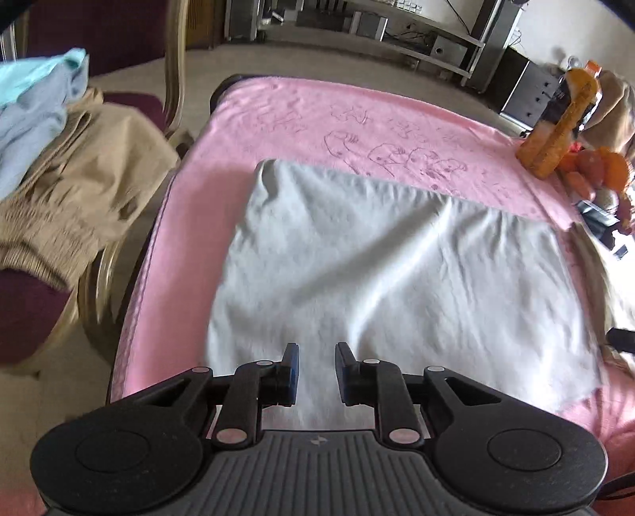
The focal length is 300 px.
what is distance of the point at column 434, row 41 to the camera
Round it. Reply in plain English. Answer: Seen from the camera, the point at column 434, row 41 lies at a depth of 154 cm.
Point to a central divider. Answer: This image doesn't seem to have a central divider in it.
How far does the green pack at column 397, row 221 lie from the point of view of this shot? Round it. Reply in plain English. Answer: This photo doesn't show any green pack.
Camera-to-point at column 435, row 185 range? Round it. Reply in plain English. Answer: From where the picture was taken, the point at column 435, row 185 is about 34 cm away.
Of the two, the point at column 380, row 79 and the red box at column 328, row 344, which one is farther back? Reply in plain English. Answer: I don't see a red box.
